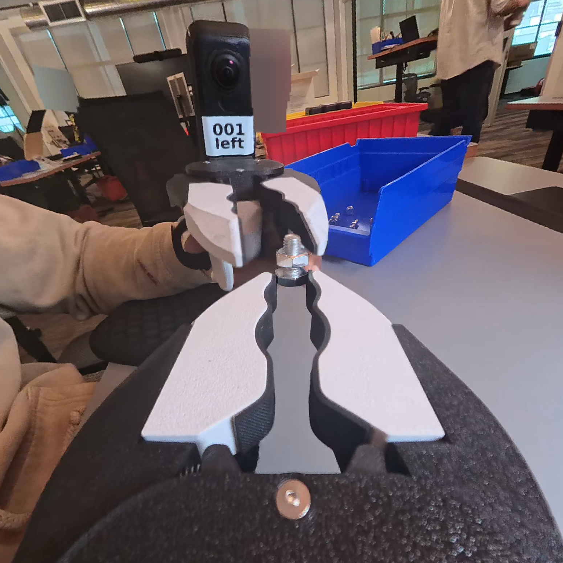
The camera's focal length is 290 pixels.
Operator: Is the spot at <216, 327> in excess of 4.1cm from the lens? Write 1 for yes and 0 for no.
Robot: 1
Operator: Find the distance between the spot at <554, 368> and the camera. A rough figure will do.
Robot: 21cm
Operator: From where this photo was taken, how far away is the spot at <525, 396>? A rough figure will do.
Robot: 19cm
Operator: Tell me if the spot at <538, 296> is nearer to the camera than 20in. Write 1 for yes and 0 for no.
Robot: 1
